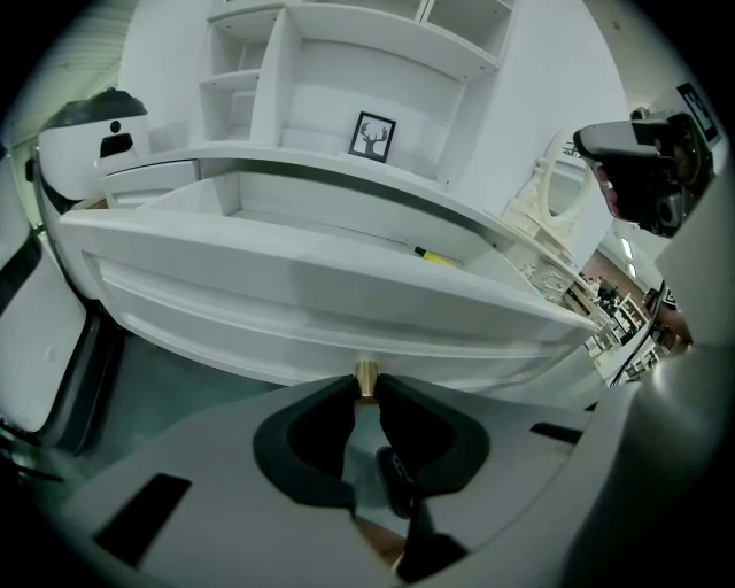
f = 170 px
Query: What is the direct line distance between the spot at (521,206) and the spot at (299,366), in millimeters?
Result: I'd say 1214 mm.
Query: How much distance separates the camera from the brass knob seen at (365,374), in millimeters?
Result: Depth: 104 mm.
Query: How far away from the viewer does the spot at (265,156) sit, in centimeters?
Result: Looks like 19.0 cm.
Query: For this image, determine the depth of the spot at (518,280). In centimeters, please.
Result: Roughly 25.4 cm from the viewpoint.
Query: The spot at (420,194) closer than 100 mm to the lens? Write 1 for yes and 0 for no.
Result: 0
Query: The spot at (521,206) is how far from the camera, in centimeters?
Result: About 72.4 cm from the camera.
